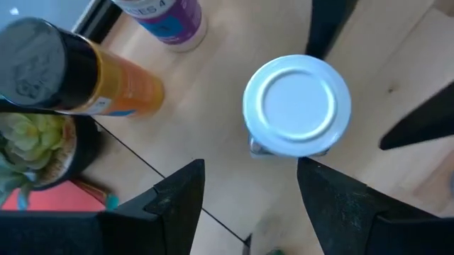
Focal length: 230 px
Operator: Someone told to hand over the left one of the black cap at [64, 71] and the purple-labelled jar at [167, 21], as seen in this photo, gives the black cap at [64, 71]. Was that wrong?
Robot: no
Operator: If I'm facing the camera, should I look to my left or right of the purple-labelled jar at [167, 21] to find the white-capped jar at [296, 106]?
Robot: left
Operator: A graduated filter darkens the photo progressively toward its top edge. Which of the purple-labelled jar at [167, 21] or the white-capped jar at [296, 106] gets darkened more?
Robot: the purple-labelled jar
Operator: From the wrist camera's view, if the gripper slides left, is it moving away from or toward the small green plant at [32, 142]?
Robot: toward
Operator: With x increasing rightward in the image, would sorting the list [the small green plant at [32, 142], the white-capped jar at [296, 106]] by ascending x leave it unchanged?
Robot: yes
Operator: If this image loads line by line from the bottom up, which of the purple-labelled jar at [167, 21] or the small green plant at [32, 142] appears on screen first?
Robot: the small green plant
